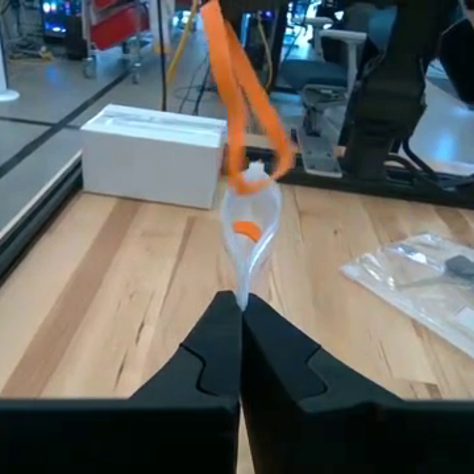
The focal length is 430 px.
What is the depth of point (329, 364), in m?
0.068
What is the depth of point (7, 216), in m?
1.823
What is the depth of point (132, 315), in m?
0.353
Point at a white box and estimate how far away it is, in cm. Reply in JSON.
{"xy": [150, 149], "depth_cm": 47.9}
